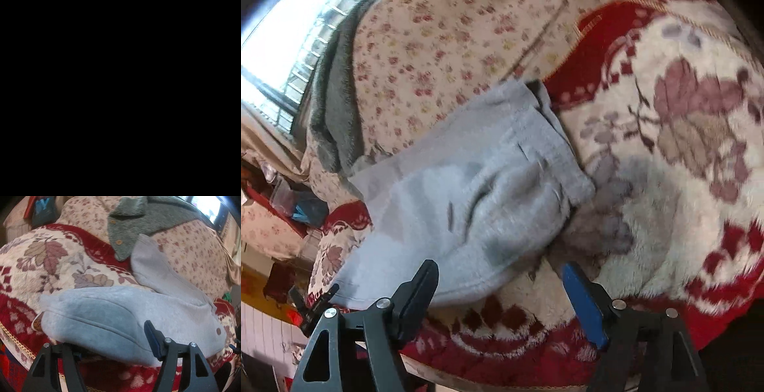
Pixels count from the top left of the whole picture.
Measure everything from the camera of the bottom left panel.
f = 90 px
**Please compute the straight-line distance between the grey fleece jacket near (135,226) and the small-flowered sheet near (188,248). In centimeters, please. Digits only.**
33.5

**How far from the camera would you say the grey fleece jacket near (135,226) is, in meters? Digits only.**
0.334

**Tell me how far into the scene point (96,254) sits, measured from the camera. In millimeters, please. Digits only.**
368

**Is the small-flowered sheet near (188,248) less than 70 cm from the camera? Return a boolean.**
true

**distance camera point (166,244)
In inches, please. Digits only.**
15.4

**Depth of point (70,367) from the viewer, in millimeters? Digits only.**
47

